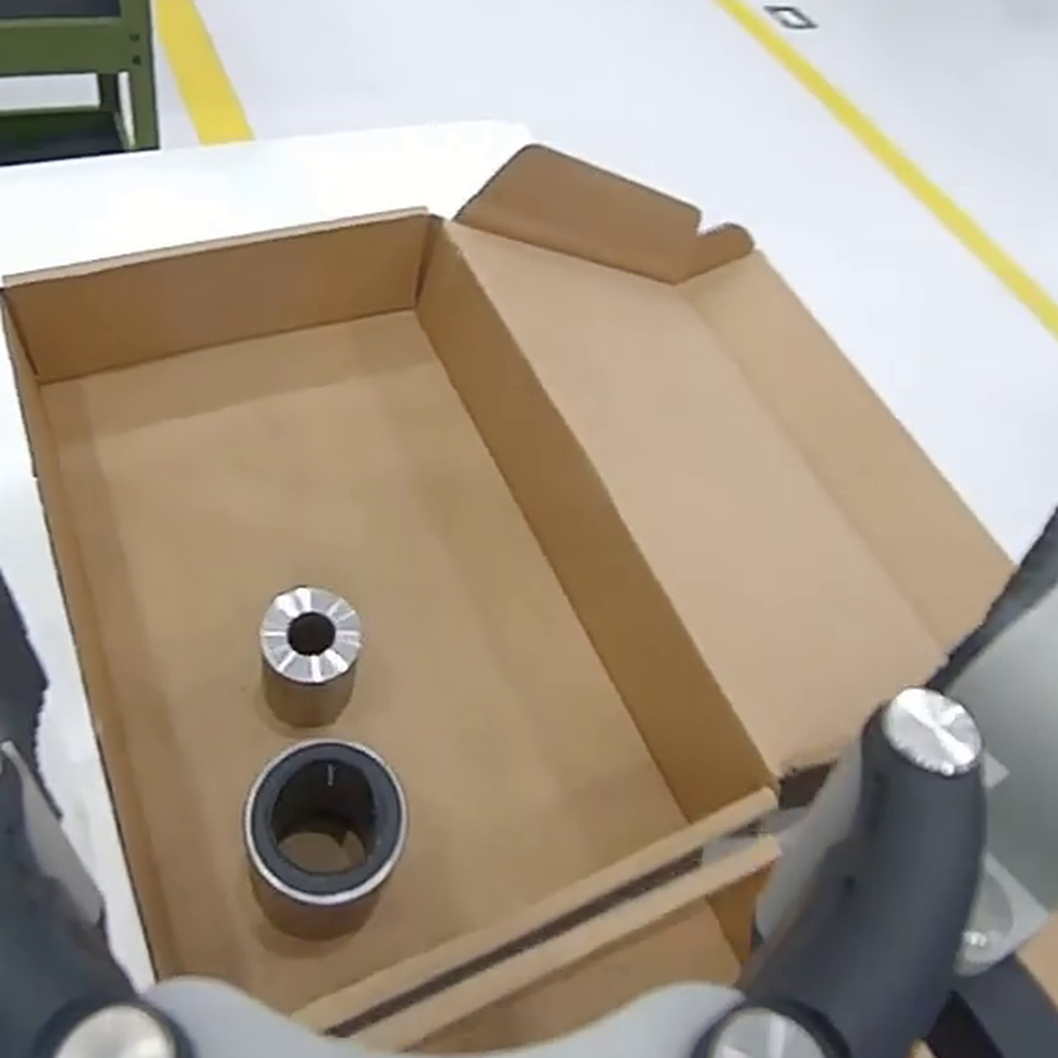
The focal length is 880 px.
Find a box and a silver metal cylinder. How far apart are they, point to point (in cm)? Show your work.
Box: at (638, 550), depth ~ 35.4 cm
Silver metal cylinder: at (312, 638), depth ~ 34.1 cm
Difference across the image ~ 13.3 cm
Depth difference = 35.4 - 34.1 = 1.3 cm
Straight-line distance = sqrt(difference across the image**2 + depth difference**2) = sqrt(13.3**2 + 1.3**2) = 13.4 cm
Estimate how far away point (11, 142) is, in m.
1.15
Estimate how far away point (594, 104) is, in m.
1.70
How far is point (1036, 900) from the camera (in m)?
0.08
